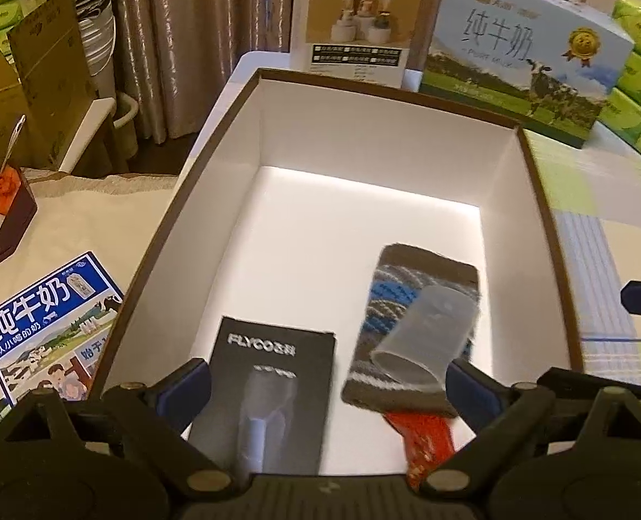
How far back from the lens is the black FLYCO carton @ 274,388, in metres?
0.240
Checking: how far is the small white carton @ 357,15 from my camera right now, in metres?
0.402
Distance of the striped knitted sock @ 410,294 from the lens, in metres?
0.310
Tell me the distance between the camera and the milk carry-box @ 521,59. Report lengths in metres.
0.452
I'm trying to tell which is farther from the camera, the blue milk carton @ 44,322 or the red packet @ 421,441.
blue milk carton
Report the point-to-point distance between the small white carton @ 357,15 and the red packet @ 421,441. Report lengths in metres.
0.430
